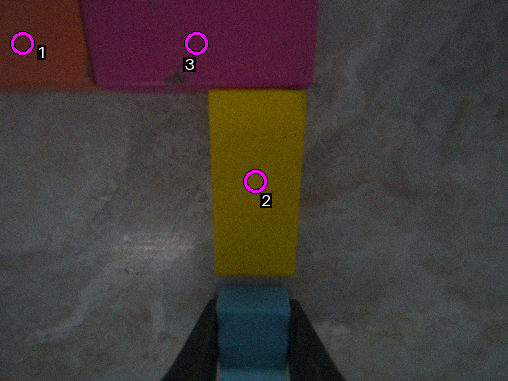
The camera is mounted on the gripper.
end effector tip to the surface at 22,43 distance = 12 centimeters
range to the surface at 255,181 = 7 centimeters
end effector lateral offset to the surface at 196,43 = left: 2 centimeters
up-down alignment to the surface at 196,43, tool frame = up: 10 centimeters
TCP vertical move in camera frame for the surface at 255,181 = up
